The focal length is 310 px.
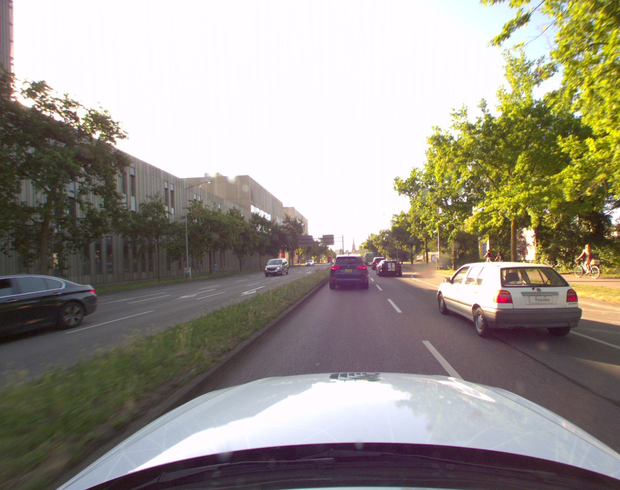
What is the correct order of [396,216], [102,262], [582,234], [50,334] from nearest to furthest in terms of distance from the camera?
[50,334] → [582,234] → [102,262] → [396,216]

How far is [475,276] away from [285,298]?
6201 mm

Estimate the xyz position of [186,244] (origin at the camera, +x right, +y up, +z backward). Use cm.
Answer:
(-1248, 1, -3407)

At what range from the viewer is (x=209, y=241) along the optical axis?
39156 millimetres

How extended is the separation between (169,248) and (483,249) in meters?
36.3

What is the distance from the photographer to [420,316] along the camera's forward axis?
24.9ft

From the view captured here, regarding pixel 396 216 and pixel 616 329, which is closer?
pixel 616 329

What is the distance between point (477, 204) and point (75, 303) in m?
21.6

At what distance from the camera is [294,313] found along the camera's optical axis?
8.84 m

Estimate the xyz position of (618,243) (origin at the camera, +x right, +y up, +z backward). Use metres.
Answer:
(17.82, 0.12, -15.54)

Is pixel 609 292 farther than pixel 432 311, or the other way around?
pixel 609 292

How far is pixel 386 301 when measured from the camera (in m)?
10.5

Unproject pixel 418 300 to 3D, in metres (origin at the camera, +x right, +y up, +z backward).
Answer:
(3.90, -1.96, -10.51)

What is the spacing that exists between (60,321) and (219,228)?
30.6m

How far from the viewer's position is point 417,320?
716 centimetres

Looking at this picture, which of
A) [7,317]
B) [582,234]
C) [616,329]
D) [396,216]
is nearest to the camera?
[616,329]

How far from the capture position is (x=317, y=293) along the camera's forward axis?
13871mm

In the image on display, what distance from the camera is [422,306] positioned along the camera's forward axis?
9205 millimetres

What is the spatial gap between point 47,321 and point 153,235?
22677 millimetres

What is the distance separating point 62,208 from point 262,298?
14.7 meters

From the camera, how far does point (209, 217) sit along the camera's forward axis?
37.3 m

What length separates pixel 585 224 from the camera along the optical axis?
20153 millimetres

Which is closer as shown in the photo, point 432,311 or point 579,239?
point 432,311
